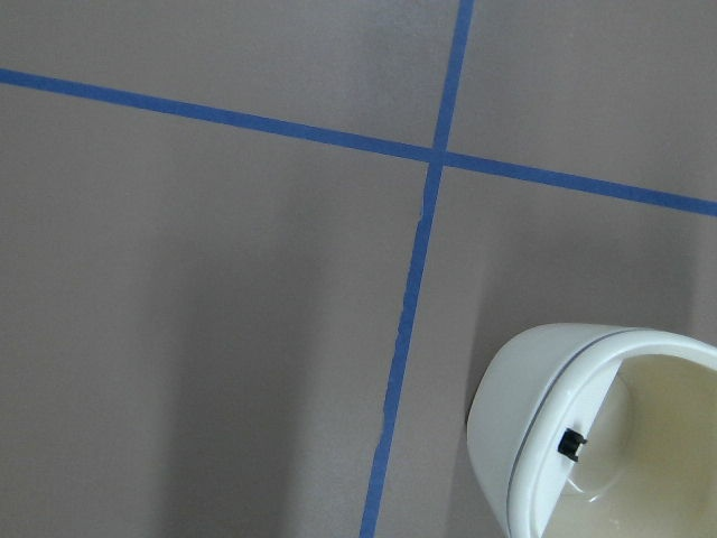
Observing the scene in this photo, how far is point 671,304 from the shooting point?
0.361 m

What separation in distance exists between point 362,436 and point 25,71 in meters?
0.351

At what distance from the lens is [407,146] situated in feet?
1.195

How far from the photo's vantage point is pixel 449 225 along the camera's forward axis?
0.362 m

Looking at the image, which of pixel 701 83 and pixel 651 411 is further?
pixel 701 83

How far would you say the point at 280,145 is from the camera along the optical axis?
1.195 ft

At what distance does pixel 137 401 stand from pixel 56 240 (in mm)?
126

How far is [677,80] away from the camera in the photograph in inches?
14.43

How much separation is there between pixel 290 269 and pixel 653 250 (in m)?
0.254

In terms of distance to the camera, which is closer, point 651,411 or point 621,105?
point 651,411

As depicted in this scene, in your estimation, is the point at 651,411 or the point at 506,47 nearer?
the point at 651,411

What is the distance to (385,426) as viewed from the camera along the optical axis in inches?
14.08

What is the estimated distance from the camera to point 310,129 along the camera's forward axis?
0.365 m

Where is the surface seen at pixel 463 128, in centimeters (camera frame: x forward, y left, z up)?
(36.5, -7.3, 9.8)

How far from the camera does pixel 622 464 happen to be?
1.149 ft

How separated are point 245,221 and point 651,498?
0.323 metres

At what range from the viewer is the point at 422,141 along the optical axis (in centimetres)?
36.4

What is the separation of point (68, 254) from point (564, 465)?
336mm

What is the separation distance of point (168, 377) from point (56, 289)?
100mm

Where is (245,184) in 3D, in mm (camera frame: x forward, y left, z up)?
(363, 80, 58)

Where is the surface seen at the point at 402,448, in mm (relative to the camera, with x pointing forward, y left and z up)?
(357, -30, -125)
